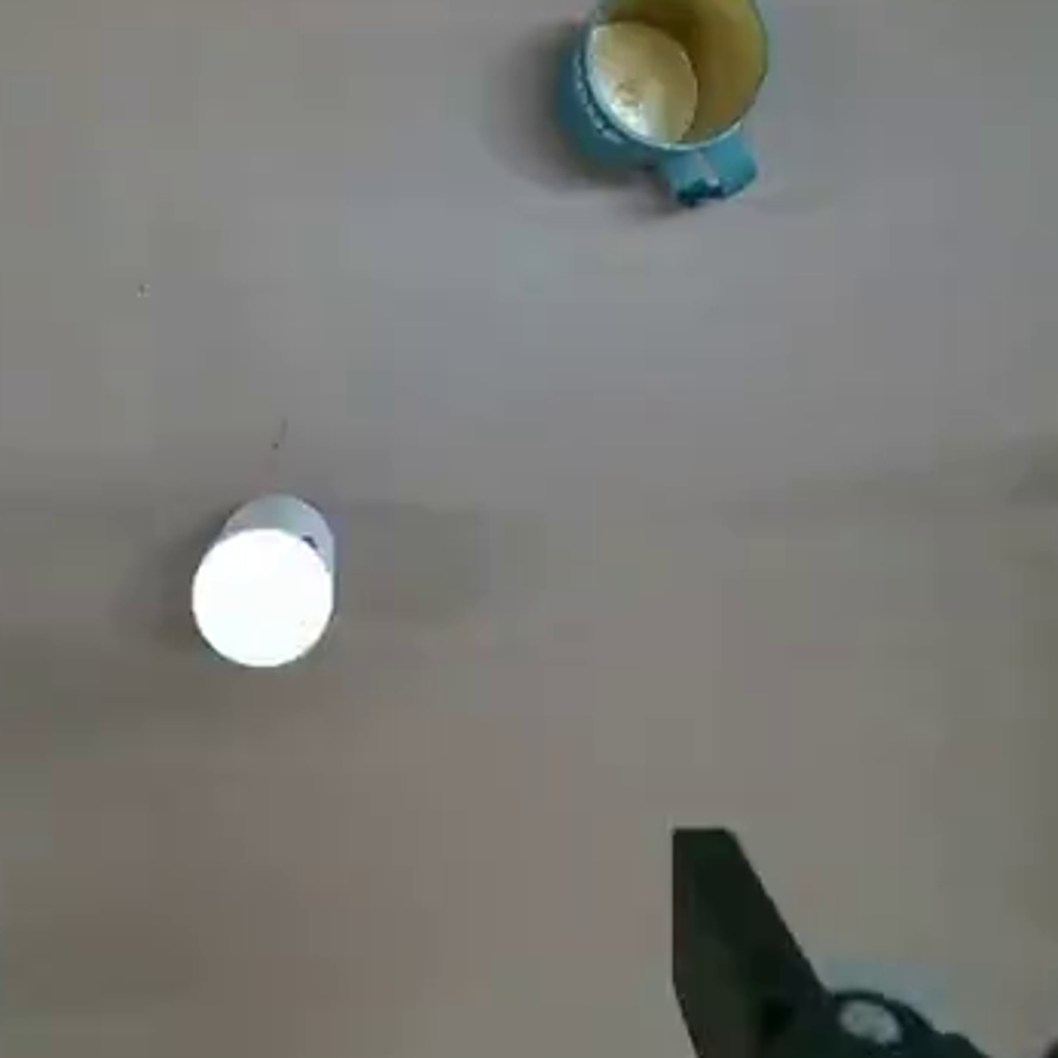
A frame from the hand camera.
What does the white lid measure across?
Approx. 0.057 m

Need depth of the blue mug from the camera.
Approx. 0.581 m

